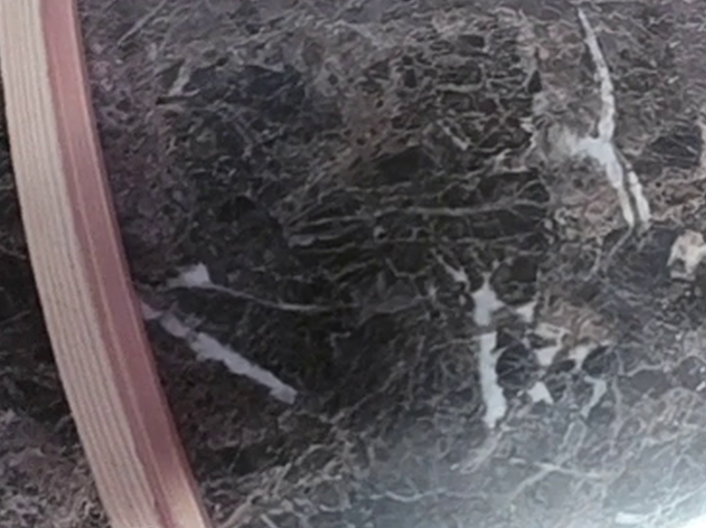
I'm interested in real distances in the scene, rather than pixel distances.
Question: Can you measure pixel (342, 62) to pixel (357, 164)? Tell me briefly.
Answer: Just about 1.2 inches.

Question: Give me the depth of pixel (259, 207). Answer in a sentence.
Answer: Pixel (259, 207) sits about 7.0 inches away.

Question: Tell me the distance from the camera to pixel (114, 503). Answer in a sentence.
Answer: The depth is 6.4 inches.

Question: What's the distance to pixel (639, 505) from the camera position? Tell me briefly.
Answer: Roughly 6.8 inches.

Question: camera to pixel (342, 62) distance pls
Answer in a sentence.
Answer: Pixel (342, 62) sits about 7.2 inches away.

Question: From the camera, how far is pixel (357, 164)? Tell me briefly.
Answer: 7.1 inches, roughly.

